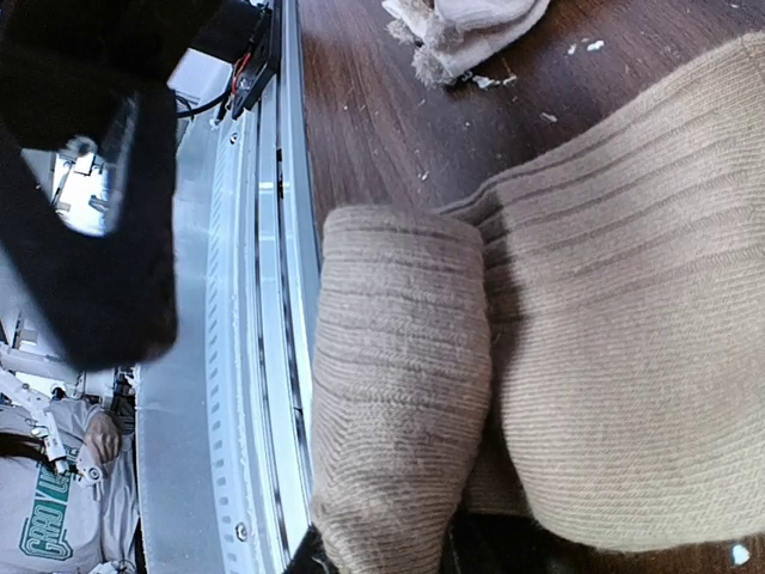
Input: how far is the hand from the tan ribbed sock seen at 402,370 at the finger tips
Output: 1.9 inches.
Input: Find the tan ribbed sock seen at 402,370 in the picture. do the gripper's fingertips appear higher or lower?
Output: Lower.
